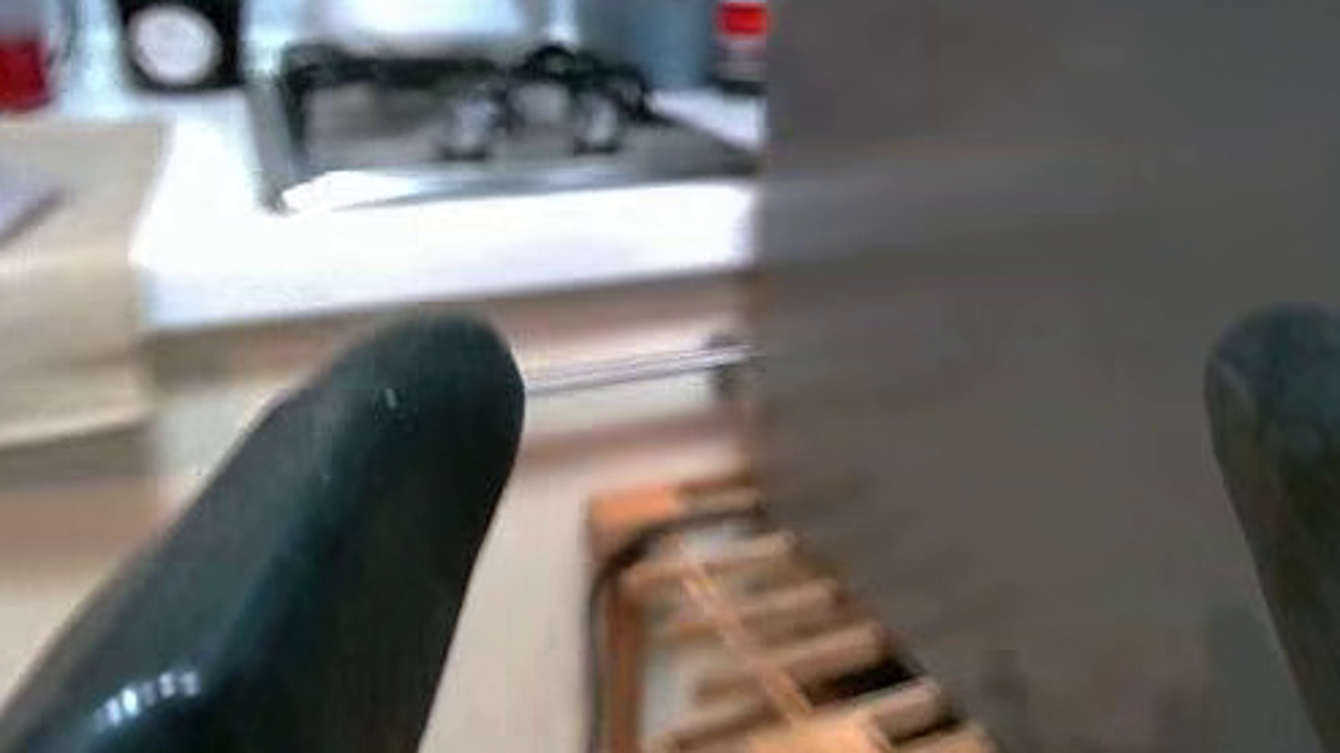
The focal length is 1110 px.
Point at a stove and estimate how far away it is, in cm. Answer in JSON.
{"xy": [351, 107], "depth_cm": 72.3}
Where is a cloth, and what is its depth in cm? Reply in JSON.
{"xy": [20, 352], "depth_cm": 44.2}
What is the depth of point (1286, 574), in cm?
8.8
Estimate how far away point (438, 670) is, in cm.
8.3
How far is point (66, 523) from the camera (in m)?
0.493
